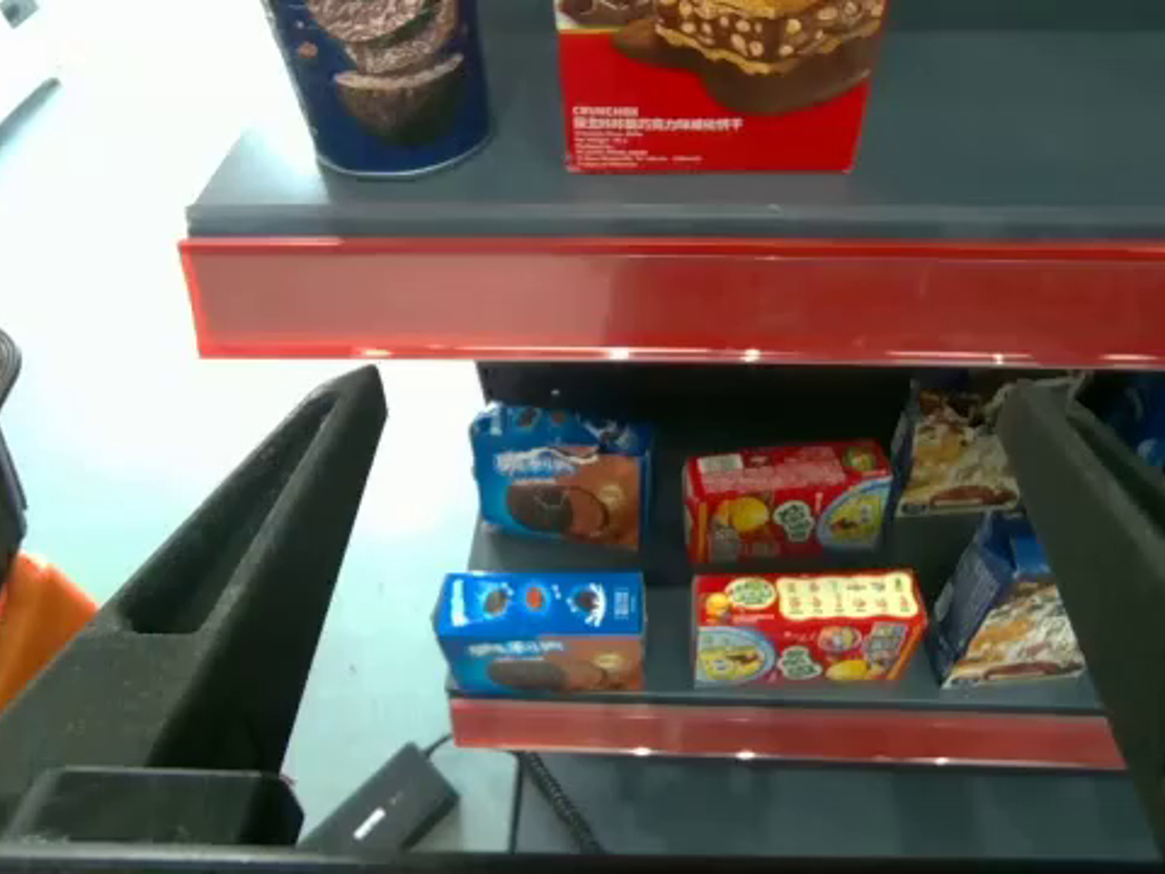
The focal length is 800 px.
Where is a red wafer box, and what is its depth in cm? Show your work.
Location: (717, 86)
Edges: (564, 86), (867, 86)
Span in pixels = 867 - 564 = 303 px
Actual span ≈ 9.5 cm
Depth = focal length * actual span / span in pixels = 800 * 9.5 / 303 = 25.1 cm
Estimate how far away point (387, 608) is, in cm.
118.9
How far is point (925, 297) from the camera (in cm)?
25.7
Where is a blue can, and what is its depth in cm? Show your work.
Location: (382, 57)
Edges: (294, 88), (484, 88)
Span in pixels = 484 - 294 = 190 px
Actual span ≈ 6.1 cm
Depth = focal length * actual span / span in pixels = 800 * 6.1 / 190 = 25.7 cm
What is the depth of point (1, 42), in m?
2.152
